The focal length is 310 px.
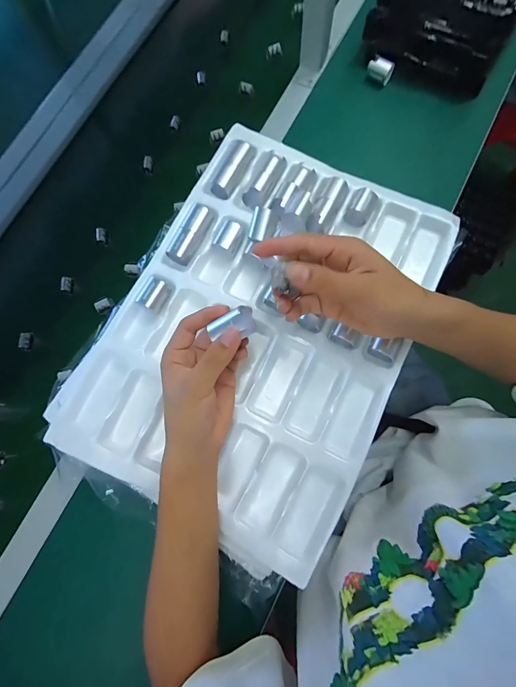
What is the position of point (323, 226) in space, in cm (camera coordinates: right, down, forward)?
(7.9, -14.1, 37.7)

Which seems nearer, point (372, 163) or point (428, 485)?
point (428, 485)

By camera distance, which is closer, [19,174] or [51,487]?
[51,487]

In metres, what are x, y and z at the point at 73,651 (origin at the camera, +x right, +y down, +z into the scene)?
(-0.243, 0.405, 0.416)

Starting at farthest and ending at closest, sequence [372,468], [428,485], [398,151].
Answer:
[398,151]
[372,468]
[428,485]

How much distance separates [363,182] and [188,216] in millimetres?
226

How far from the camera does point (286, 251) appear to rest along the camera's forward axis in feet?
0.891

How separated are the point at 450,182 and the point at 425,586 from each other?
60.8cm

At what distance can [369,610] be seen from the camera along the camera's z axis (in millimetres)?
250

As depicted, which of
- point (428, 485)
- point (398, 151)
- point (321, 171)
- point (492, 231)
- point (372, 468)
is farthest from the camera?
point (492, 231)

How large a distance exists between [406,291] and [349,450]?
0.566 ft

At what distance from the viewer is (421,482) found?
36.4 centimetres

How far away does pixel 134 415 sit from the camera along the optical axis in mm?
358

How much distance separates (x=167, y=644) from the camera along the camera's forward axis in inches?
12.64

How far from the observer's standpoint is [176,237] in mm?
380

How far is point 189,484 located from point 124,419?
11.3 centimetres

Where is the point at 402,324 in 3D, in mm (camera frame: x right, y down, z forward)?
(132, -17, 286)

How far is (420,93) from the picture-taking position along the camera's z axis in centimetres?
52.7

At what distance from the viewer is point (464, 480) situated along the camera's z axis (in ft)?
1.069

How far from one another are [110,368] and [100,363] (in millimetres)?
15

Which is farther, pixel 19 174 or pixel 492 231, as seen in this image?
pixel 492 231

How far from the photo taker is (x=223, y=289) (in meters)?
0.375

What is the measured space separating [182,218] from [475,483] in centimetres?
43.6
